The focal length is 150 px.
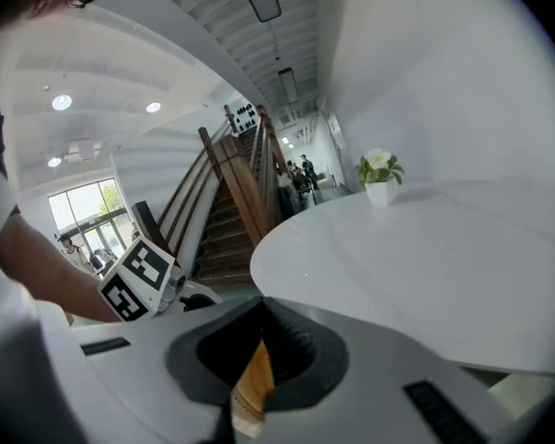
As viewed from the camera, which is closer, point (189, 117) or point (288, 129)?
point (189, 117)

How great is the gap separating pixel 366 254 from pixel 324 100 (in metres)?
3.558

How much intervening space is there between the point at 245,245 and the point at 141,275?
1.764m

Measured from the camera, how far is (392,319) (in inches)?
5.04

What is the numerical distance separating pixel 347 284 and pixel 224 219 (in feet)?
7.711

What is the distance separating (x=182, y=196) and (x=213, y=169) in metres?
1.170

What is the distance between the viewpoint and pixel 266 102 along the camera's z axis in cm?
249.1

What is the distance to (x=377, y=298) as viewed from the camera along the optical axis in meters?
0.162

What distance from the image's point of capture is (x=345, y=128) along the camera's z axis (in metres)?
2.177

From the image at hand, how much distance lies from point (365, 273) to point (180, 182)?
2.595 metres

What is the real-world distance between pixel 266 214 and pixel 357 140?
187.8cm

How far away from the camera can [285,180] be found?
2.505 meters

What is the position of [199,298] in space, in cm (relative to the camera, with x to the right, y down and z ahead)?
(-12.5, 12.4, 20.8)

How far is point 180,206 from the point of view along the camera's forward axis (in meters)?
1.950

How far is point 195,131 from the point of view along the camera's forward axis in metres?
2.727

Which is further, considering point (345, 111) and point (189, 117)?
point (189, 117)

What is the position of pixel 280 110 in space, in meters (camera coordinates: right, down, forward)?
(0.126, -2.806, 3.253)

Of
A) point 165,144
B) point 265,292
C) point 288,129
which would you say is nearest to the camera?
point 265,292

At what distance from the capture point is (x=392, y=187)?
1.087 feet

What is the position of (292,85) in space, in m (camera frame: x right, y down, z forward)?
(0.290, -2.236, 1.952)

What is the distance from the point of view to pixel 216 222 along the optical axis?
236.4 cm

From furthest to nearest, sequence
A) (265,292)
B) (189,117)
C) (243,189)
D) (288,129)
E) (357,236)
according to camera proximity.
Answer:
1. (288,129)
2. (189,117)
3. (243,189)
4. (357,236)
5. (265,292)

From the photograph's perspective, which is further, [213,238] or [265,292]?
[213,238]
